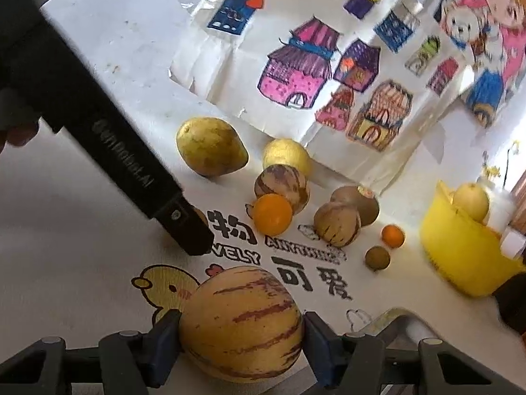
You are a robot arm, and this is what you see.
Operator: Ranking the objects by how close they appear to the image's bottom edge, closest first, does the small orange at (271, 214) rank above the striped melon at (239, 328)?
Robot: No.
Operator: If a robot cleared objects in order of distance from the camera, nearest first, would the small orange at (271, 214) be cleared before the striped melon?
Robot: No.
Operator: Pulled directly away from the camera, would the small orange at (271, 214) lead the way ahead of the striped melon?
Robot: Yes.
